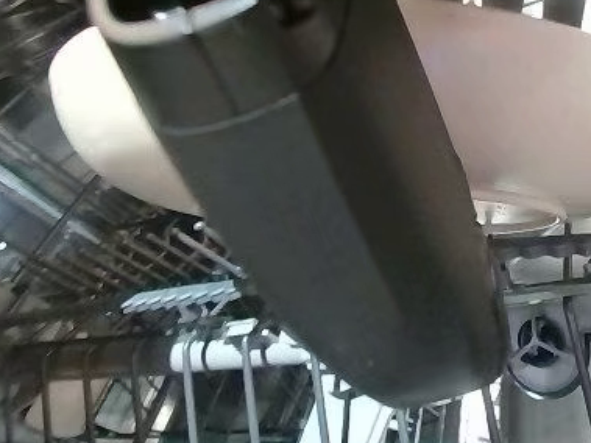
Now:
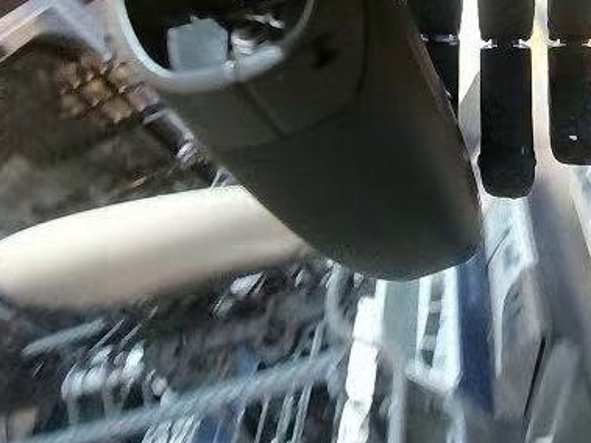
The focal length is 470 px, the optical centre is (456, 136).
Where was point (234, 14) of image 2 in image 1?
moved
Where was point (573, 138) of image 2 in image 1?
moved
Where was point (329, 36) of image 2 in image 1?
on the gripper
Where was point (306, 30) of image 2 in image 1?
on the gripper
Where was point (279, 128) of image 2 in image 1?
on the gripper
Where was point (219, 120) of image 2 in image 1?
on the gripper
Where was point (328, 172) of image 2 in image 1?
on the gripper
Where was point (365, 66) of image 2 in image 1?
on the gripper
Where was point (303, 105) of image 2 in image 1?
on the gripper
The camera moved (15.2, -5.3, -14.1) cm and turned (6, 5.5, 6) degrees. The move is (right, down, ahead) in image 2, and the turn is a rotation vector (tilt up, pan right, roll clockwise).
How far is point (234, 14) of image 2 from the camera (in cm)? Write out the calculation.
Match in image 1: it moved, so can't triangulate
Depth ≈ 5.1 cm
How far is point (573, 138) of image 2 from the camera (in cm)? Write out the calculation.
Match in image 1: it moved, so can't triangulate
Depth ≈ 12.8 cm
